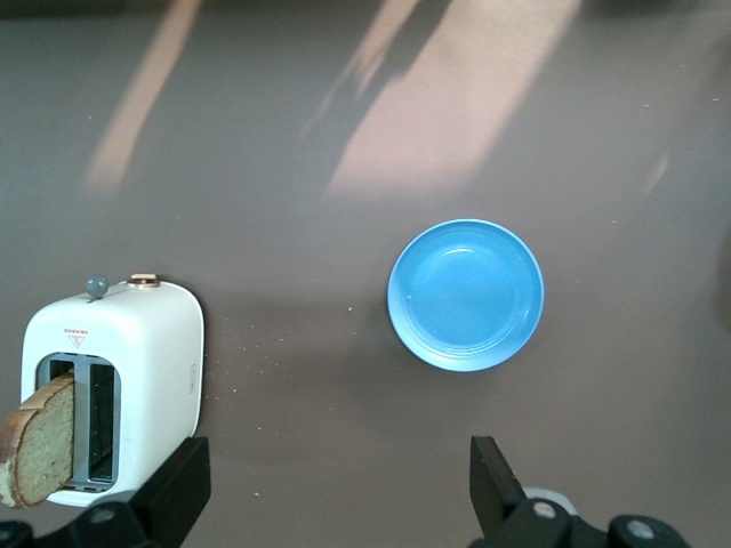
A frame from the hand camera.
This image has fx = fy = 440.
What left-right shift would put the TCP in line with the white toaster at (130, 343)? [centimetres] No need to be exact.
Should be 23 cm to the left.
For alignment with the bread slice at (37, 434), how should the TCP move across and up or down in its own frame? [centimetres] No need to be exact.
Move the gripper 30 cm to the left and 10 cm down.
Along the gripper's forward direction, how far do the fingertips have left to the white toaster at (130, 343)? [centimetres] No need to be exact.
28 cm ahead.
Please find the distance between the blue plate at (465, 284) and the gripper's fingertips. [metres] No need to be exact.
About 0.44 m.
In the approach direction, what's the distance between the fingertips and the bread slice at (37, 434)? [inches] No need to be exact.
Roughly 9 in.
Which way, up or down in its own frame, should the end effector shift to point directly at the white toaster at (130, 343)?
It's down.
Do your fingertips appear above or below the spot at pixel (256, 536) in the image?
The fingertips appear above the spot at pixel (256, 536) in the image.
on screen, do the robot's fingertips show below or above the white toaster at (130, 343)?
The robot's fingertips appear below the white toaster at (130, 343) in the 2D image.
